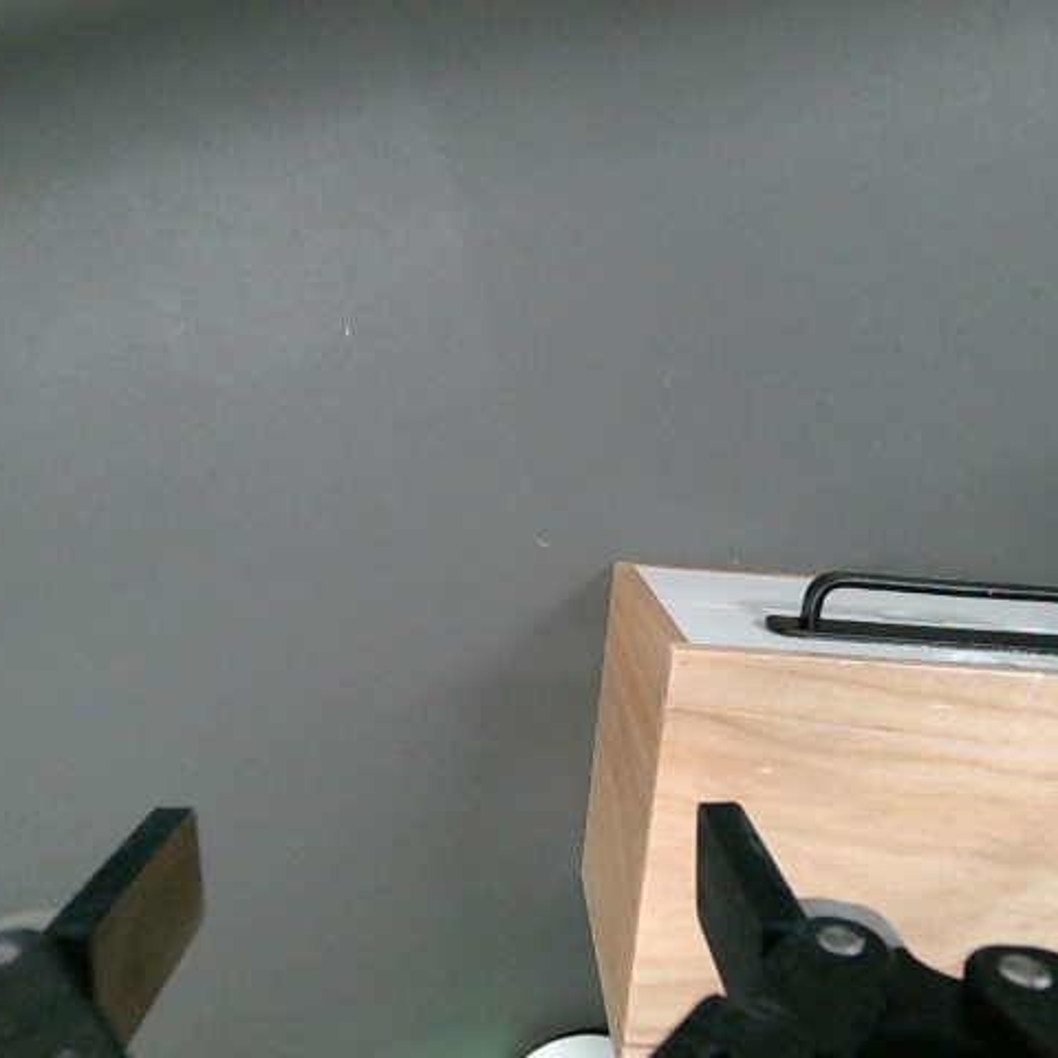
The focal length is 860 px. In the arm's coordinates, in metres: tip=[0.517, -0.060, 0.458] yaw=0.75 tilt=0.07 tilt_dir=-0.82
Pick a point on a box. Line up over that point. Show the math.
Box: pixel (999, 794)
Going straight down, the gripper lands at: (491, 525)
Offset right in the picture ≈ 0.266 m
Offset up in the picture ≈ -0.118 m
Picture right, in the arm's axes = (cos(yaw), sin(yaw)) = (cos(0.75), sin(0.75)) = (0.732, 0.682)
Picture up, in the arm's axes = (-sin(yaw), cos(yaw)) = (-0.682, 0.732)
Move = offset right × picture right + offset up × picture up = 0.266 × (0.732, 0.682) + (-0.118) × (-0.682, 0.732) = (0.275, 0.095) m
Goal = tip + move = (0.517, -0.060) + (0.275, 0.095) = (0.792, 0.035) m
Distance to move = √(0.275² + 0.095²) = 0.291 m
Already lined up (within 0.02 m)? 0.291 ≥ 0.02, so no
